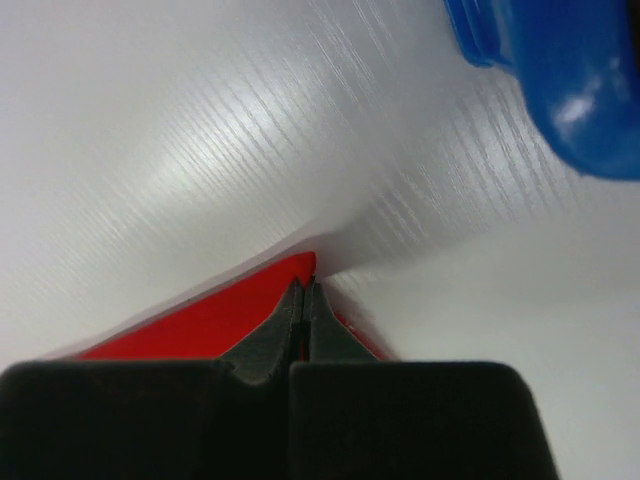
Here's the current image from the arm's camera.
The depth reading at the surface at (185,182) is 14.8 cm.
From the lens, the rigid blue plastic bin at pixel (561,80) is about 4.3 cm away.
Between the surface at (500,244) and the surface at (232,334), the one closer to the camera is the surface at (500,244).
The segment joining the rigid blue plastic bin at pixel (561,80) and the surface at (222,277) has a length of 14.5 cm.
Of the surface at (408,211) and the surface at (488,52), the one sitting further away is the surface at (408,211).
